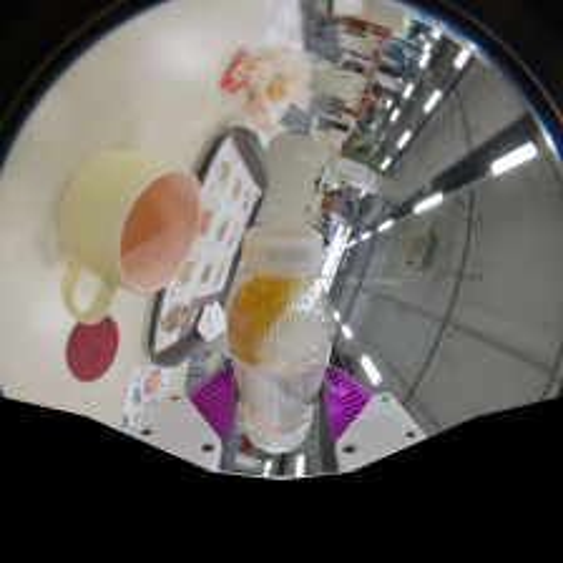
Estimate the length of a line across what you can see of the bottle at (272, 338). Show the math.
Real size ≈ 4.6 cm
Endpoints: (229, 338), (330, 338)
Size in the image = 330 - 229 = 101 px
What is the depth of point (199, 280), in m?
0.386
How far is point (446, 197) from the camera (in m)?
3.149
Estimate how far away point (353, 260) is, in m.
8.282
